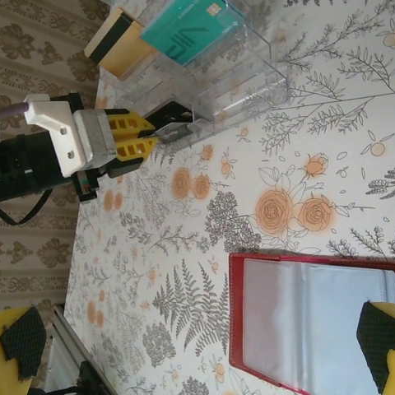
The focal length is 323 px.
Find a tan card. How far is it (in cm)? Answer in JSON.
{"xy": [118, 41], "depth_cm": 34.2}
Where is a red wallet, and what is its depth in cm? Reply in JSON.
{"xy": [319, 308], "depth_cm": 23.4}
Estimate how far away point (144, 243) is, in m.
0.455
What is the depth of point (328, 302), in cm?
22.9
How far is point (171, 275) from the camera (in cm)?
39.5
